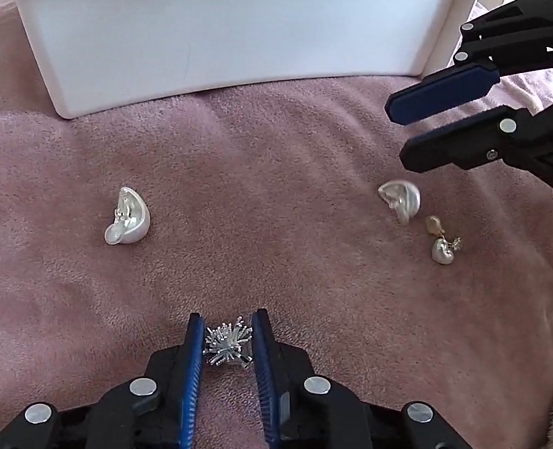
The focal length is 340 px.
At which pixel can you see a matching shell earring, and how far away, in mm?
[127,223], 138 mm

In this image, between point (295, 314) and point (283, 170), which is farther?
point (283, 170)

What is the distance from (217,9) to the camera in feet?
0.49

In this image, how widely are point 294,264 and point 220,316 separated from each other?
39mm

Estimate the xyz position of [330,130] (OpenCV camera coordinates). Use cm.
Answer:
(3.3, -5.5, 19.5)

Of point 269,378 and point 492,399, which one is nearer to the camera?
point 269,378

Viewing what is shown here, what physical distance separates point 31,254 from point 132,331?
2.24 inches

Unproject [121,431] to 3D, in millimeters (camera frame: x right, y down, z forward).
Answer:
(-31, 43, 56)

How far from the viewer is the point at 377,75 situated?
23.8cm

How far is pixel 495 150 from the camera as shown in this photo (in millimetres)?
113

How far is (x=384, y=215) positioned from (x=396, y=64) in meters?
0.14

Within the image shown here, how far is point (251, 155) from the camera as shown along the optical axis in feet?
0.57

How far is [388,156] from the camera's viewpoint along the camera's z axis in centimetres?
19.0

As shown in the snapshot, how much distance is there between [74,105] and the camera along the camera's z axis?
0.16 metres

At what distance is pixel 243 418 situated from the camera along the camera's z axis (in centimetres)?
11.0

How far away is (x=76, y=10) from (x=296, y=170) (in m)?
0.14

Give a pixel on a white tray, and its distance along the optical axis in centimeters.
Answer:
(234, 27), 16.4 centimeters

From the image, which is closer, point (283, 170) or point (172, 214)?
point (172, 214)

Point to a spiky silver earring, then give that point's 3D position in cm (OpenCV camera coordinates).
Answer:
(228, 343), at (-1.7, 4.3, 11.8)

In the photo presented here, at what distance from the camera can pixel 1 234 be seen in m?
0.11
